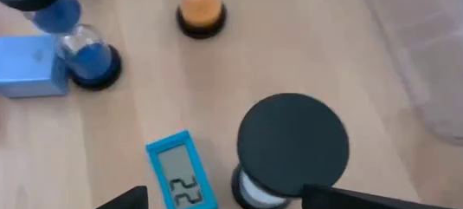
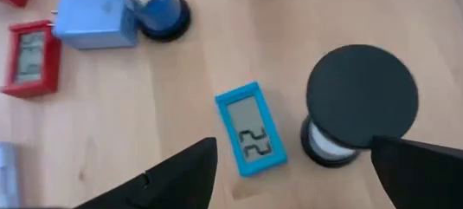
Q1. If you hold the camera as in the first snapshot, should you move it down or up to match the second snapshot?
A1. Down

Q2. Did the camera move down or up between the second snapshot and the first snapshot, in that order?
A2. Up

